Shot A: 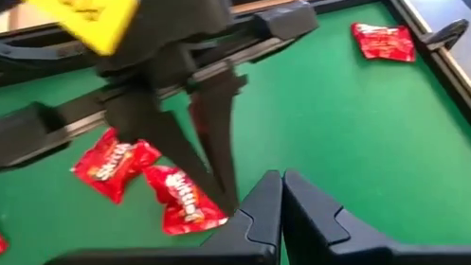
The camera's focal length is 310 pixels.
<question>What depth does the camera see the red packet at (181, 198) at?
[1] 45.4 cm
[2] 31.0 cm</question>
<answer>[2] 31.0 cm</answer>
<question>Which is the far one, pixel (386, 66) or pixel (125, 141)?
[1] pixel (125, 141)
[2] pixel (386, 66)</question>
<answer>[2] pixel (386, 66)</answer>
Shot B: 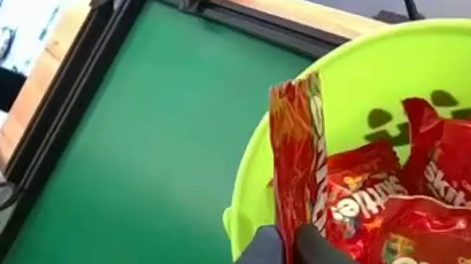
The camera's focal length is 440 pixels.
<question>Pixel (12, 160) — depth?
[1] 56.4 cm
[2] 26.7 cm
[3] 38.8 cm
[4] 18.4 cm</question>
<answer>[1] 56.4 cm</answer>
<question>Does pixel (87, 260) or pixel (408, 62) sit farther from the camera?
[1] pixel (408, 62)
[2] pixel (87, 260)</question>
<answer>[2] pixel (87, 260)</answer>
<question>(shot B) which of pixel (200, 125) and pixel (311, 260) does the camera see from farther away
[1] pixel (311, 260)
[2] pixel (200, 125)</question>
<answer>[2] pixel (200, 125)</answer>
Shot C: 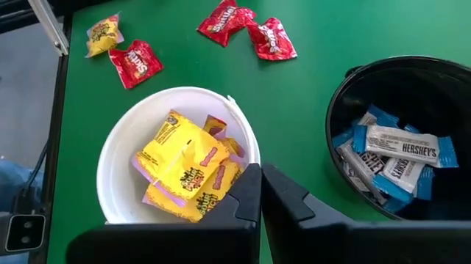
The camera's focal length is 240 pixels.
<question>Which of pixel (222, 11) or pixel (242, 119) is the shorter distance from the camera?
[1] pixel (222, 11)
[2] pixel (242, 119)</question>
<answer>[2] pixel (242, 119)</answer>
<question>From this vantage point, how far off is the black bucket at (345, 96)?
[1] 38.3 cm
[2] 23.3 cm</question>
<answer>[2] 23.3 cm</answer>
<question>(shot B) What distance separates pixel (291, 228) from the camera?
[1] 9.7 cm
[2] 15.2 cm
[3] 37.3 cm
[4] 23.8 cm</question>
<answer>[1] 9.7 cm</answer>
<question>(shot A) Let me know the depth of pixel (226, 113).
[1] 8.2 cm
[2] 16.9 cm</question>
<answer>[2] 16.9 cm</answer>
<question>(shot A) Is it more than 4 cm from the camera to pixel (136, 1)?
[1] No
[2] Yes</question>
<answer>[2] Yes</answer>
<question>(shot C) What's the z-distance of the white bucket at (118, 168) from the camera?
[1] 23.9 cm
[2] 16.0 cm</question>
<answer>[1] 23.9 cm</answer>
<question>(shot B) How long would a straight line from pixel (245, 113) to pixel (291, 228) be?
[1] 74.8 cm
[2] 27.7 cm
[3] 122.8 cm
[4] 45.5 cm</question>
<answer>[2] 27.7 cm</answer>
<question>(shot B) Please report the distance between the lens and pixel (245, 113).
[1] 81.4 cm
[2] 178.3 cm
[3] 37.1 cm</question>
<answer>[3] 37.1 cm</answer>
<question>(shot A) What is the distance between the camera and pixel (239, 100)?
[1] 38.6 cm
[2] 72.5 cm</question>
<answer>[1] 38.6 cm</answer>
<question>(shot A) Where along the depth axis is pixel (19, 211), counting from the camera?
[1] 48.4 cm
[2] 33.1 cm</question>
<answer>[2] 33.1 cm</answer>
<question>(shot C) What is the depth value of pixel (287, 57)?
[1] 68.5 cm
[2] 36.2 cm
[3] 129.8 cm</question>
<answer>[2] 36.2 cm</answer>
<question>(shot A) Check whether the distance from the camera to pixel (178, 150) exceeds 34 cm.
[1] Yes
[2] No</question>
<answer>[2] No</answer>
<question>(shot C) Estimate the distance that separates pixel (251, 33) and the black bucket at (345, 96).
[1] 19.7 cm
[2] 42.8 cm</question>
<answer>[1] 19.7 cm</answer>
